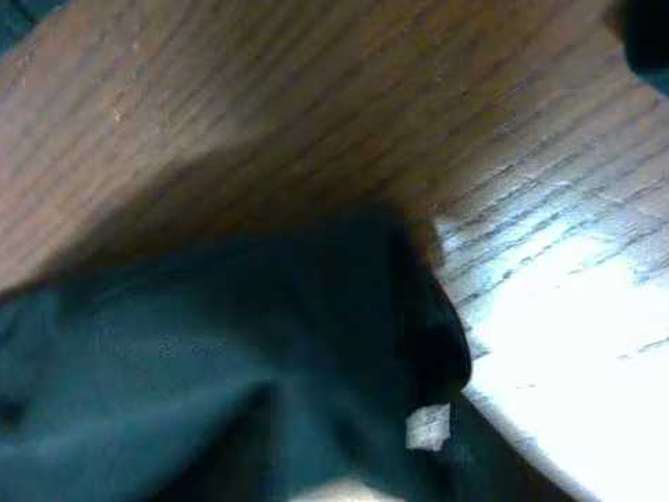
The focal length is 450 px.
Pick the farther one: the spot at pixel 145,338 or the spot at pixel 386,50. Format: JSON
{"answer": "spot at pixel 145,338"}
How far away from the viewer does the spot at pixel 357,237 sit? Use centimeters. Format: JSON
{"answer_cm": 9.5}
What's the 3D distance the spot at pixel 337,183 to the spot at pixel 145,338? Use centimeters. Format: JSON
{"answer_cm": 6.0}
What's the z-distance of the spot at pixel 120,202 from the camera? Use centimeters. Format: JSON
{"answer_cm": 10.7}
